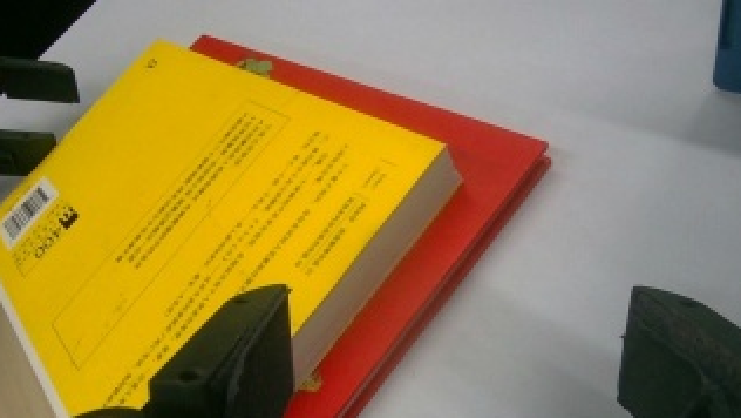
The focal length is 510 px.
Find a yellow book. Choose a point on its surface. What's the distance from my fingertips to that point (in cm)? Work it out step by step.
Where the fingertips would meet: at (450, 312), depth ≈ 11.2 cm
Yellow book: at (221, 186), depth ≈ 19.1 cm
Ahead = object depth - fingertip depth = 19.1 - 11.2 = 7.9 cm
Right of the fingertips ≈ -7.9 cm
Down from the fingertips ≈ -4.2 cm
Straight-line distance = √(ahead² + right² + down²) = √(7.9² + (-7.9)² + (-4.2)²) = 11.9 cm
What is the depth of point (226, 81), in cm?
22.5
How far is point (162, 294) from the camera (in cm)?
17.7
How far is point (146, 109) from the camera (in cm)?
24.6
